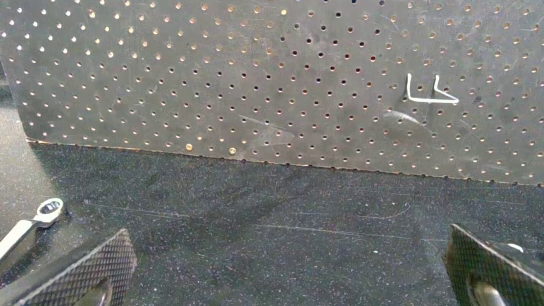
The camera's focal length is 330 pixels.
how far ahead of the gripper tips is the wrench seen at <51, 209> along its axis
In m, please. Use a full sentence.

Counting only the direction the gripper points, the wrench seen at <51, 209> is ahead of the jaw tips by 0.155 meters.

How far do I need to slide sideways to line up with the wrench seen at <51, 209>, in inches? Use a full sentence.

The lateral move that lines the hand up with the wrench seen at <51, 209> is 9.1 inches to the left.

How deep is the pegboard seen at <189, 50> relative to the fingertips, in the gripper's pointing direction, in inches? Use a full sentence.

Along the tool axis, the pegboard seen at <189, 50> sits beyond the tool tip by 10.1 inches.

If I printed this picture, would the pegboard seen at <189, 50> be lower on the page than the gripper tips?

No.

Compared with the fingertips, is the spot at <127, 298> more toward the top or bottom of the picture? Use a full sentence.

The spot at <127, 298> is nearer the bottom of the picture than the fingertips.

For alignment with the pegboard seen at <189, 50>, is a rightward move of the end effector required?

No.

